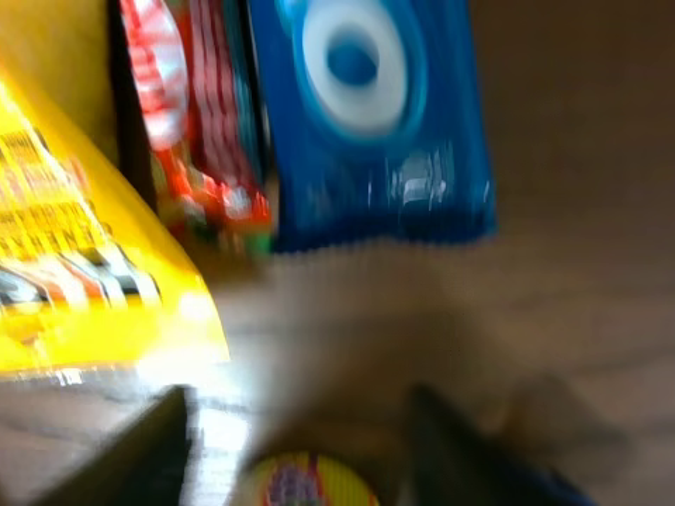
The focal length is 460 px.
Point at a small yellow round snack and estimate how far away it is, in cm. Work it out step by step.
Pixel: (304, 485)
Endpoints: (242, 478), (362, 478)
Size in the image = 362 - 242 = 120 px
Physical size ≈ 4.2 cm
Depth = focal length · physical size / size in the image = 460 · 4.2 / 120 = 16.1 cm
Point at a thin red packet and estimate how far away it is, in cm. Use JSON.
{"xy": [193, 127], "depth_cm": 11.4}
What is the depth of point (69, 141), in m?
0.10
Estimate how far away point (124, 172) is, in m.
0.14
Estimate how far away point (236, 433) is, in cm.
15.8
